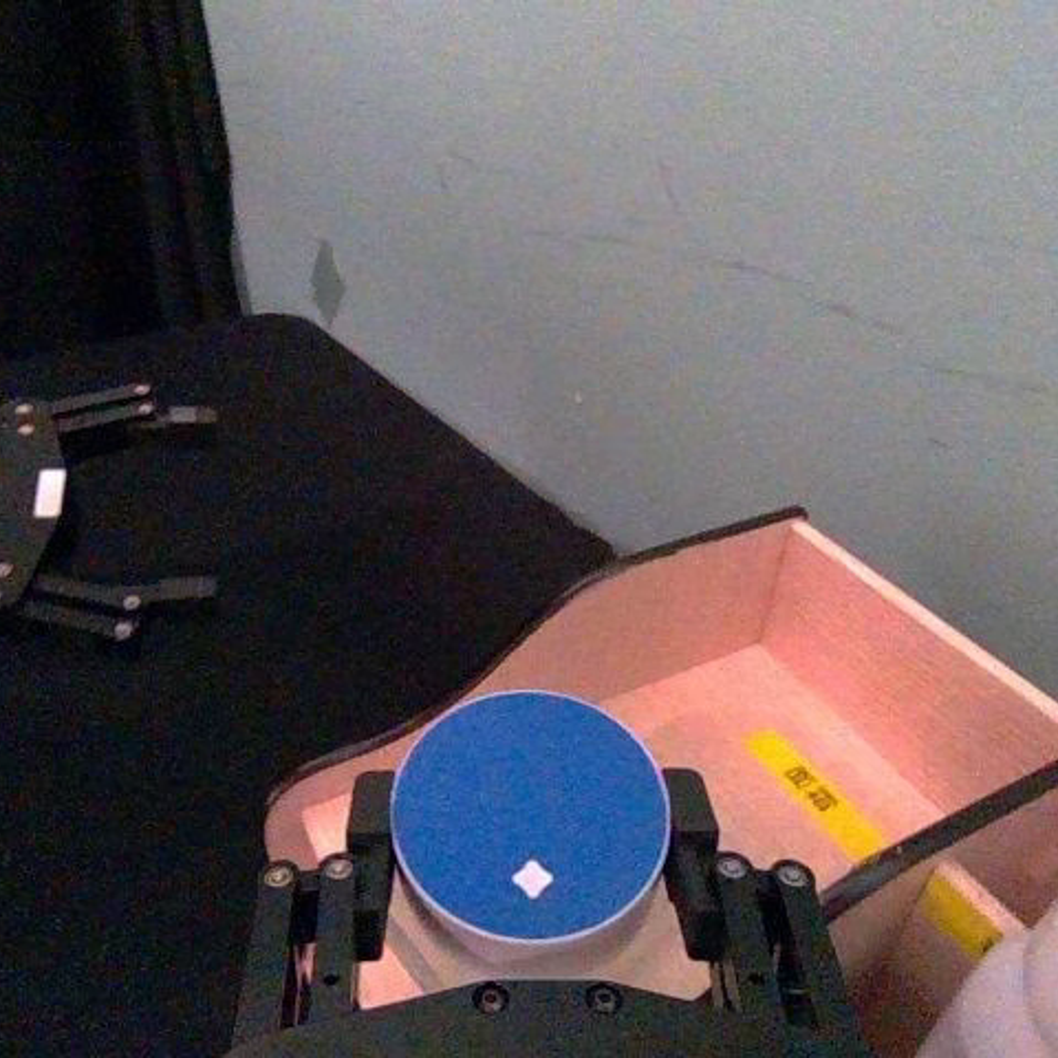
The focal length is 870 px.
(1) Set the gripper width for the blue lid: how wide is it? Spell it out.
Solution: Forty-six millimetres.
